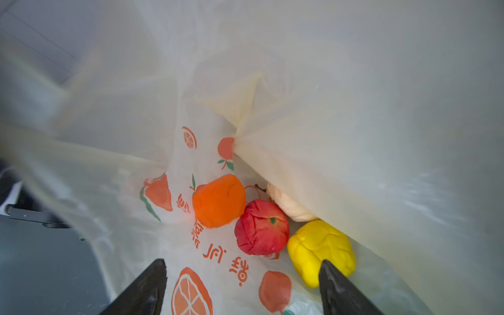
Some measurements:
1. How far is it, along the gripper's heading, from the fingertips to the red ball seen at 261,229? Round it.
3in
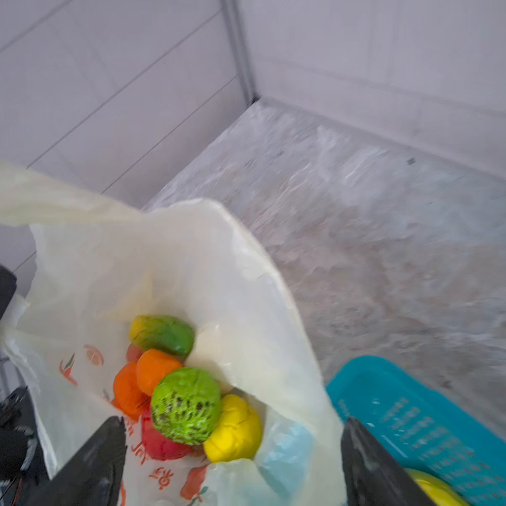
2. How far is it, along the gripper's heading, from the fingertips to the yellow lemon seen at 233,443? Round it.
4in
